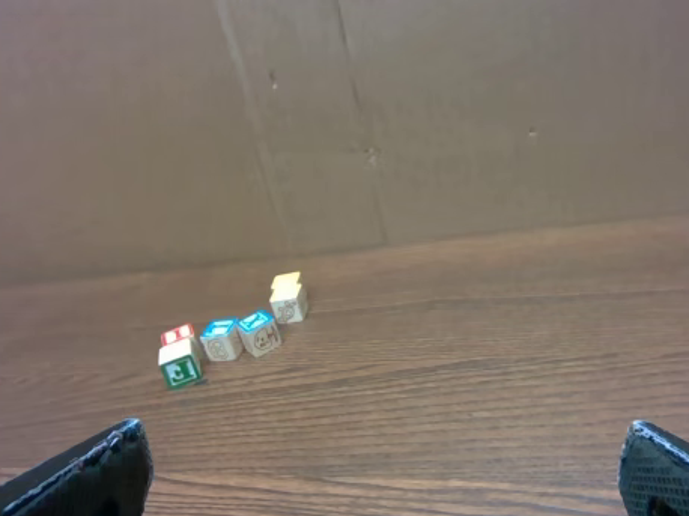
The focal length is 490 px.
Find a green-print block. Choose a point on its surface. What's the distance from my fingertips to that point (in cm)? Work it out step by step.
Where the fingertips would meet: pixel (381, 448), depth ~ 9.5 cm
Green-print block: pixel (181, 370), depth ~ 45.1 cm
Forward = object depth - fingertip depth = 45.1 - 9.5 = 35.6 cm
Right of the fingertips ~ -18.6 cm
Down from the fingertips ~ 6.0 cm
Total distance = sqrt(forward**2 + right**2 + down**2) = sqrt(35.6**2 + (-18.6)**2 + 6.0**2) = 40.6 cm
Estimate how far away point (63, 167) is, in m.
0.725
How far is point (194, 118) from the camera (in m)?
0.637
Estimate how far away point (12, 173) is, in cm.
75.5
